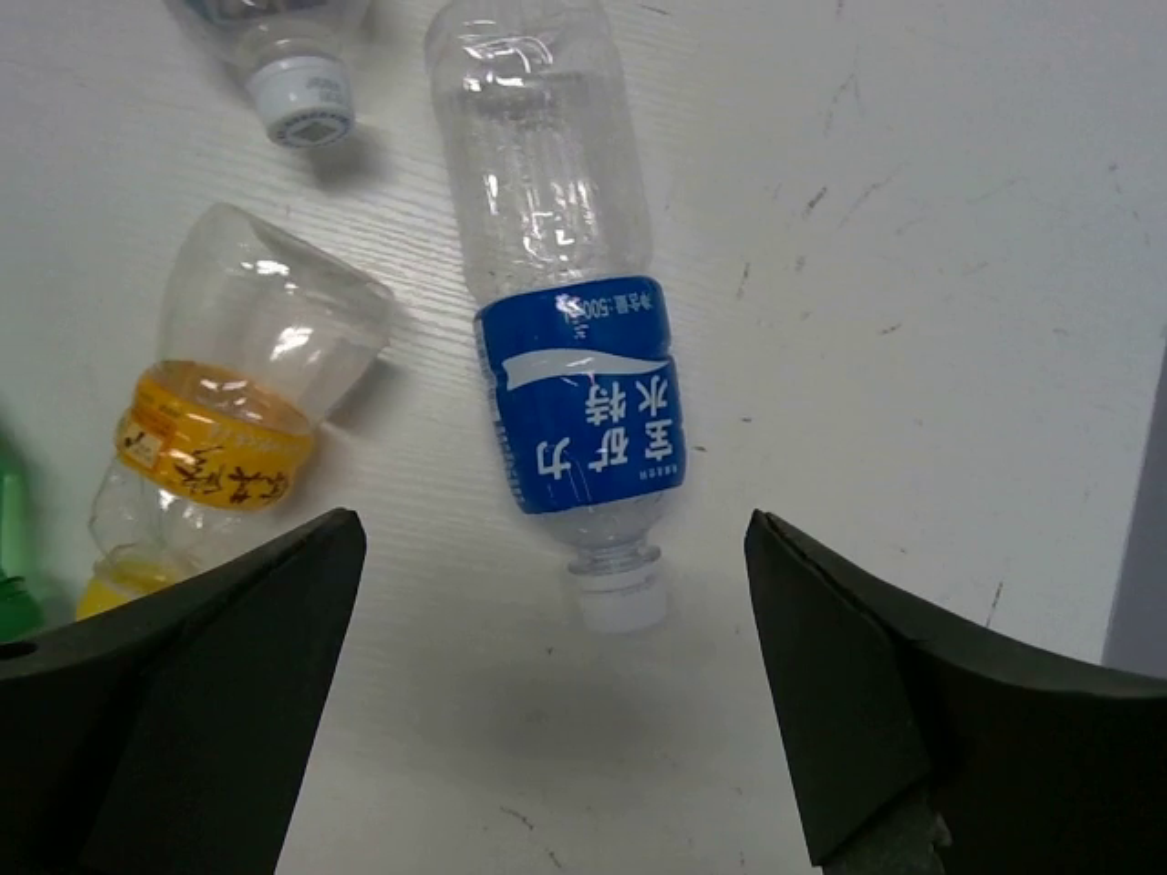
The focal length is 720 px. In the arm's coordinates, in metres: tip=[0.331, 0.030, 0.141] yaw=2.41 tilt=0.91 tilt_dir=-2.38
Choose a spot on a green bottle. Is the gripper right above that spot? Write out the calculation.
Green bottle: pixel (22, 618)
Spot straight below the gripper: (540, 506)
Gap right in the picture ≈ -0.166 m
Gap up in the picture ≈ -0.038 m
Picture right, in the arm's axes = (cos(yaw), sin(yaw)) = (cos(2.41), sin(2.41)) = (-0.744, 0.668)
Picture up, in the arm's axes = (-sin(yaw), cos(yaw)) = (-0.668, -0.744)
Move = gap right × picture right + gap up × picture up = -0.166 × (-0.744, 0.668) + (-0.038) × (-0.668, -0.744) = (0.149, -0.083) m
New position = tip + move = (0.331, 0.030) + (0.149, -0.083) = (0.480, -0.053) m
Length of the move = √(0.149² + (-0.083)²) = 0.171 m
Lined up (within 0.02 m)? 0.171 ≥ 0.02, so no
